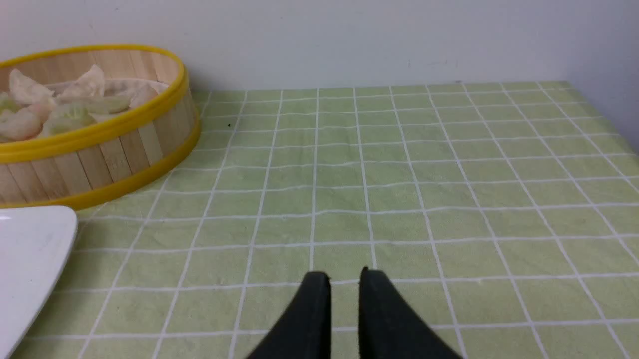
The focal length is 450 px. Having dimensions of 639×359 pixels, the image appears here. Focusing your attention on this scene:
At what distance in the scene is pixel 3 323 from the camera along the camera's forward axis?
293 millimetres

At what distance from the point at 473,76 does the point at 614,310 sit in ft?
1.277

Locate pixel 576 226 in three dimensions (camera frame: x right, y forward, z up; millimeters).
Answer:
(204, 361, -33)

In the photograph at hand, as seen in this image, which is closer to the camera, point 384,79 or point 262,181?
point 262,181

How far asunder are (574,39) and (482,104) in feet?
0.500

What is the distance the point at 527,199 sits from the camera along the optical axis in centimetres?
39.2

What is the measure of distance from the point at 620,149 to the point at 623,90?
207 mm

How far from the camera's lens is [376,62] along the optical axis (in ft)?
1.946

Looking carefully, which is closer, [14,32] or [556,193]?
[556,193]

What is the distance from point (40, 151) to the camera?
1.179 ft

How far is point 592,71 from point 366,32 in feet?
1.005

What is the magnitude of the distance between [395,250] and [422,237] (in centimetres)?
2.8

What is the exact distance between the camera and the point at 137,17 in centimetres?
55.3

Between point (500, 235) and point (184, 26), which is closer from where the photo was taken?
point (500, 235)

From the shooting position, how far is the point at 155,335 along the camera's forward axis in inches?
11.22

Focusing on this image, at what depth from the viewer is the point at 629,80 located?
60.2 cm

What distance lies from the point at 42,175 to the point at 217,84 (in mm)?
282

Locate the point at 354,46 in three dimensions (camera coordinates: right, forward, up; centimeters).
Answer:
(4.6, 57.9, 17.7)

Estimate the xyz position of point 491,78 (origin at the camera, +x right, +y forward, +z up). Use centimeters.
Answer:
(23.2, 60.9, 14.2)

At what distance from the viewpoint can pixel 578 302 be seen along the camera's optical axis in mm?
297

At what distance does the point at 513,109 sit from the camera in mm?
542
